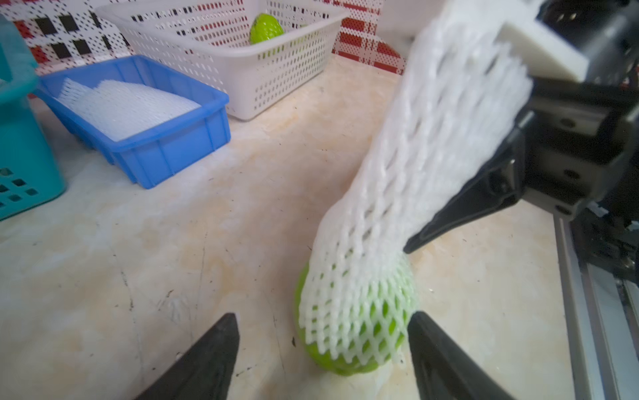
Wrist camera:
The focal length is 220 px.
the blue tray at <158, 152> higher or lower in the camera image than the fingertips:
Higher.
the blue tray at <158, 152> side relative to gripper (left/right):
Left.
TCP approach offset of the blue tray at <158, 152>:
167 mm.
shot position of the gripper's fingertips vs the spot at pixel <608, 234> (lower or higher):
Lower.
